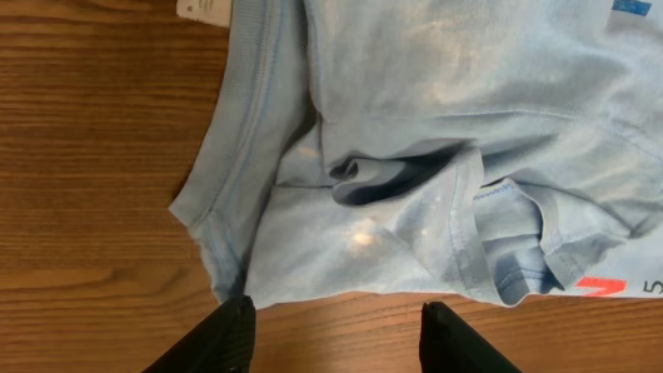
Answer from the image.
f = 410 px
How far is the blue cloth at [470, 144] from me, looking through this camera?
21.4 cm
How far sideways must you move the gripper to be aligned with the blue cloth?
right: 6.9 cm
